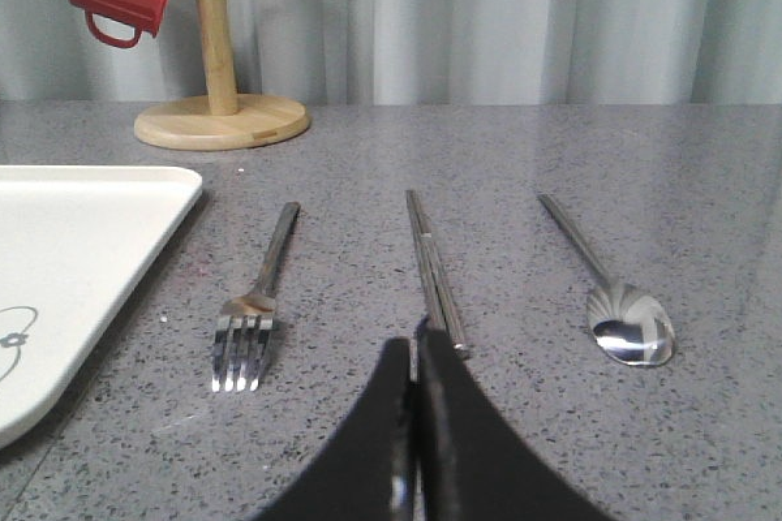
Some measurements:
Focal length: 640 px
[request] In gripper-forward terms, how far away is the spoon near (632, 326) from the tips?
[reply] 15.8cm.
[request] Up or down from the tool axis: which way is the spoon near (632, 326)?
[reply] Down.
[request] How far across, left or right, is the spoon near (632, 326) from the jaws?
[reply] Right by 9.9cm.
